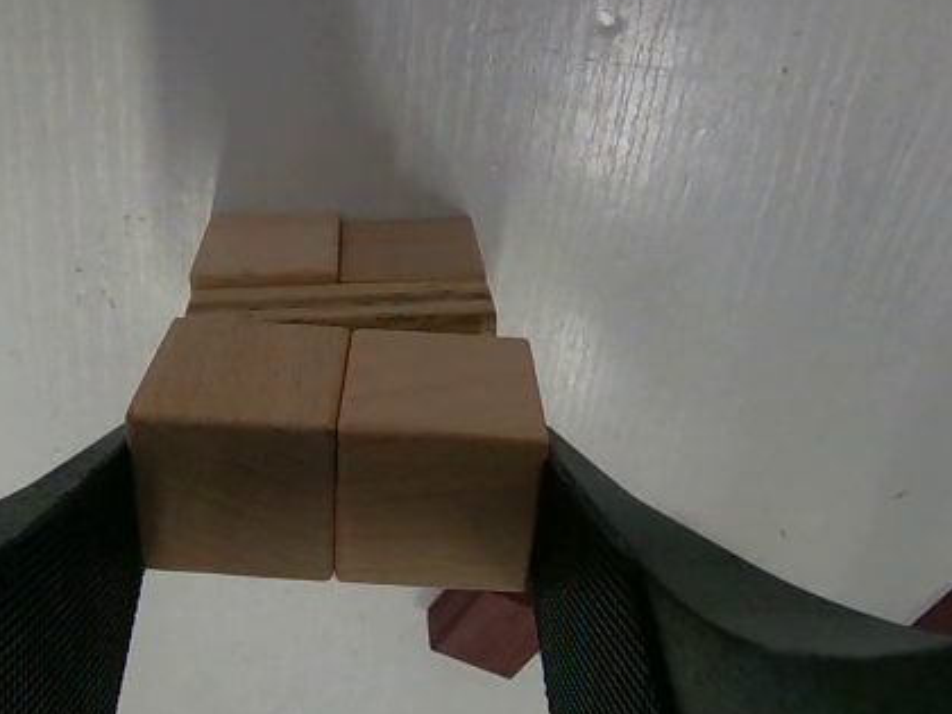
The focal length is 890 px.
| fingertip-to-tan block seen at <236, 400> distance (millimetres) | 25 |
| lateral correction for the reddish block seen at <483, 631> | right |
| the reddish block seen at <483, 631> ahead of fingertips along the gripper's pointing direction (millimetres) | 14 |
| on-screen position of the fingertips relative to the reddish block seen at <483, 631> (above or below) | above |
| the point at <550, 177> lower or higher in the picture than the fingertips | higher |
